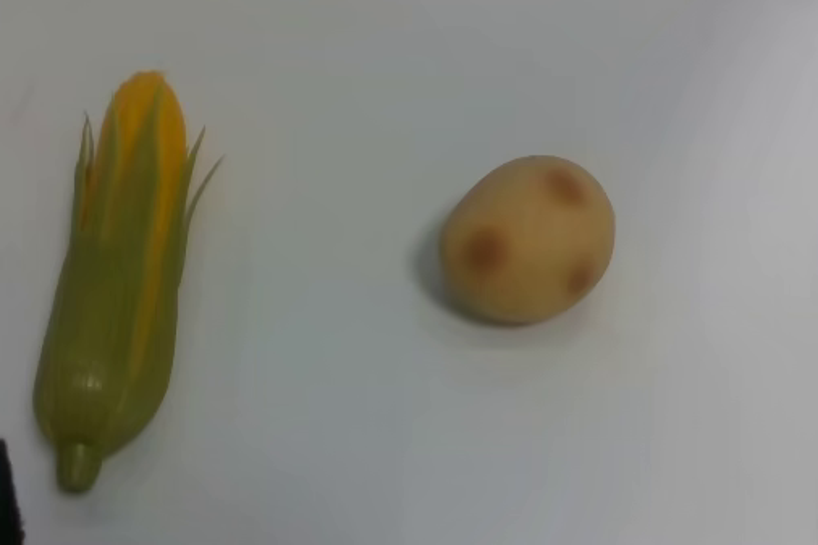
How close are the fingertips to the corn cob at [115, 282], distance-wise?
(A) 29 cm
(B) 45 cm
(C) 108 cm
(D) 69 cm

A

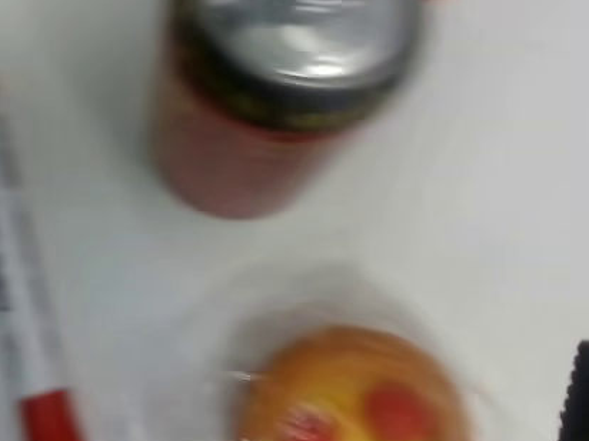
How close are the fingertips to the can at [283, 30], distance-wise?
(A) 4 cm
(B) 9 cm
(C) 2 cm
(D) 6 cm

B

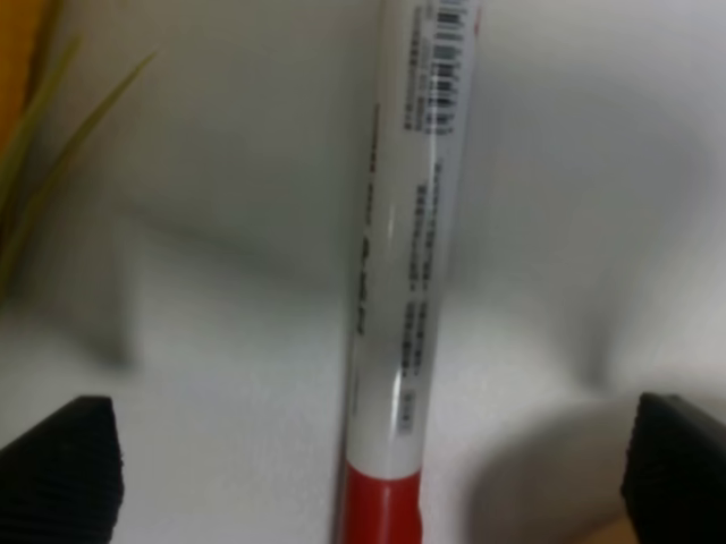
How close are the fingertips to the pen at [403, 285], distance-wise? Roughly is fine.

3 cm

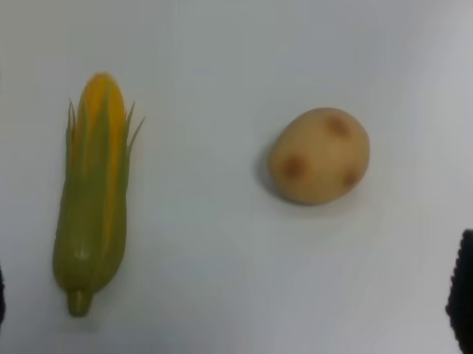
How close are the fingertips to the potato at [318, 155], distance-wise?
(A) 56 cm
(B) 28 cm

B

